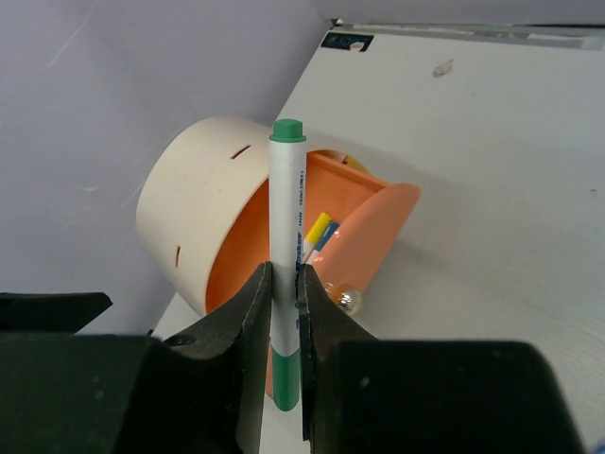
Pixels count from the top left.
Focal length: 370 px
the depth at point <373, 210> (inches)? 10 inches
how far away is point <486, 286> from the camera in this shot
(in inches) 16 inches
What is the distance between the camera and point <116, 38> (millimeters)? 511 millimeters
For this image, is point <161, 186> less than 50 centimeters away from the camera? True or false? true
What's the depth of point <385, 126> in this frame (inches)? 22 inches
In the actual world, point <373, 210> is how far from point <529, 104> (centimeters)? 33 centimeters
